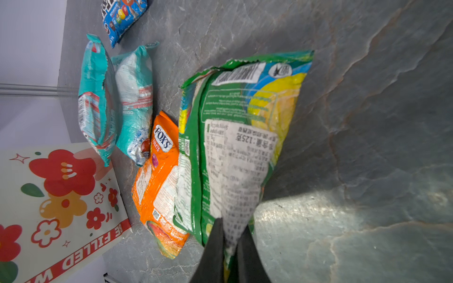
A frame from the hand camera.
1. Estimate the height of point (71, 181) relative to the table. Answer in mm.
79
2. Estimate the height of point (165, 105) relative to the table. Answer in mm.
0
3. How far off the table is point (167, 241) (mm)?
32
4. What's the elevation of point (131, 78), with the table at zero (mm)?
34
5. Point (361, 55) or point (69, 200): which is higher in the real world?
point (69, 200)
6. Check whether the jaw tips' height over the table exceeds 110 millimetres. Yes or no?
No.
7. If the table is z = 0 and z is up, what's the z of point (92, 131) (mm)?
77
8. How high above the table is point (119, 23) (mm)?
18
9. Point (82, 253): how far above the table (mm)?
88
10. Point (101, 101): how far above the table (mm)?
64
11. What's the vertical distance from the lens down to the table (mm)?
125
